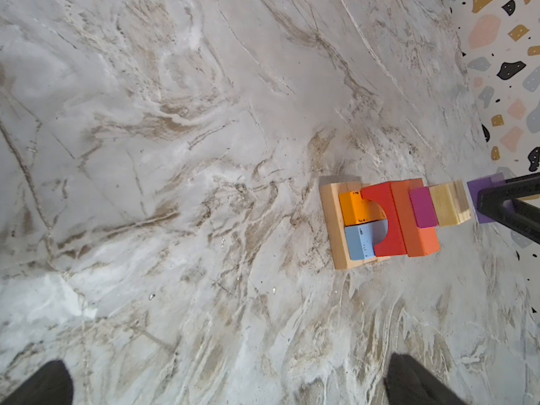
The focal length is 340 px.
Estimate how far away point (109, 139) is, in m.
0.223
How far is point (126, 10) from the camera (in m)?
0.251
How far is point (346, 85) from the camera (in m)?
0.405
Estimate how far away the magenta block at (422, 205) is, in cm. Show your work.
Real span ≈ 3.0 cm
Edges: (418, 188), (428, 227)
Apparent span = √((428 - 418)² + (227 - 188)²) = 40 px
Distance = focal length · real span / apparent span = 340 · 3.0 / 40 = 25.5 cm
